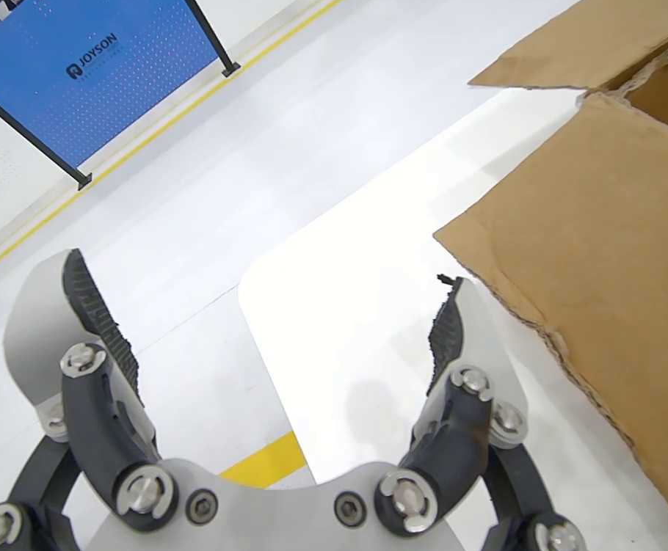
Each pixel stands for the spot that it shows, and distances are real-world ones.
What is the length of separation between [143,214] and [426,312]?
1.958m

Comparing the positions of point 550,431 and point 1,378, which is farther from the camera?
point 1,378

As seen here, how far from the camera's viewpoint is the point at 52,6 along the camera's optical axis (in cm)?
168.1

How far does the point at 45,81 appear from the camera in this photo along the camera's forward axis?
6.196 ft

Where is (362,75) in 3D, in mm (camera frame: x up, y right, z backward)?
(1030, 150, -1813)

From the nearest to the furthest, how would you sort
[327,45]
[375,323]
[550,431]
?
[550,431]
[375,323]
[327,45]

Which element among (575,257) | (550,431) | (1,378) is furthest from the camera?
(1,378)

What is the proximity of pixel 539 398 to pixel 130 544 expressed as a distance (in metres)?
0.293

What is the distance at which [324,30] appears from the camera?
2.226 metres

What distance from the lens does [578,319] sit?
7.48 inches

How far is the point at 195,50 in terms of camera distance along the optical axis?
222.6 centimetres

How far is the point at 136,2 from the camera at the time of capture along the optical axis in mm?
1888

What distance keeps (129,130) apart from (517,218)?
286.7cm

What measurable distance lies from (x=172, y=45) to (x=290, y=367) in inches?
103.57

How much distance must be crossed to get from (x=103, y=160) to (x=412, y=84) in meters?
2.225

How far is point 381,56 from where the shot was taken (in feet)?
6.056

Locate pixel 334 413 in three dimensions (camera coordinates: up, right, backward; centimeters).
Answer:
(-12.3, 0.0, -32.3)

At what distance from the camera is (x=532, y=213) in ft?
0.709

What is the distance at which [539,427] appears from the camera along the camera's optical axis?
0.899ft

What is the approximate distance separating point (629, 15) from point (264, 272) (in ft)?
1.285

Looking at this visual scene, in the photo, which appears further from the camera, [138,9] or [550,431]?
[138,9]

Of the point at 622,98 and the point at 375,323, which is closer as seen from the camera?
the point at 622,98

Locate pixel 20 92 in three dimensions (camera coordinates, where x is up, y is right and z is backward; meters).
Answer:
(1.190, -1.998, -1.851)
